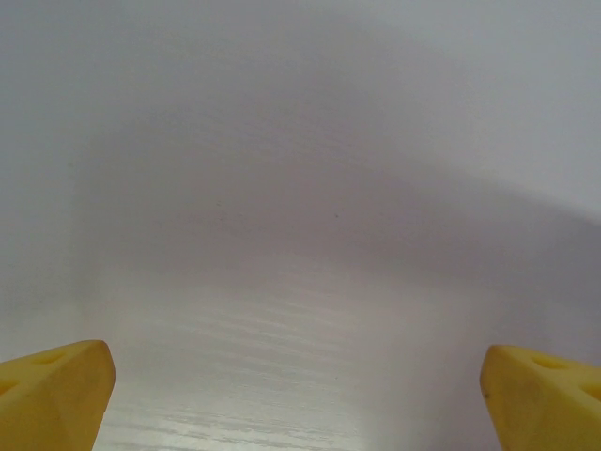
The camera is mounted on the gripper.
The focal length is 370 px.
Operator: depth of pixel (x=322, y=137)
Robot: About 13 centimeters.
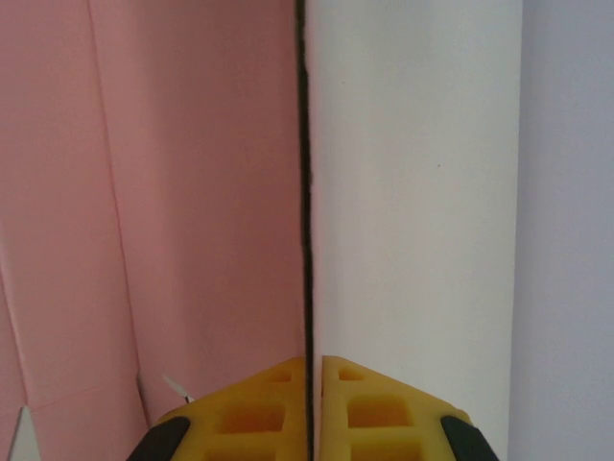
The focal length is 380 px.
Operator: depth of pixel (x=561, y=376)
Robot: About 46 centimeters.
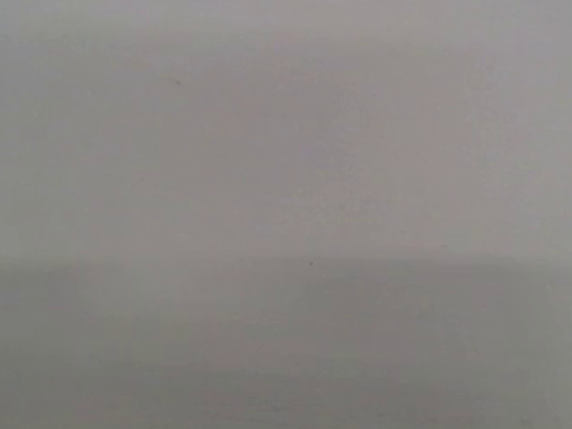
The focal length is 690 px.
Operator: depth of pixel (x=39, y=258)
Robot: About 17 centimeters.
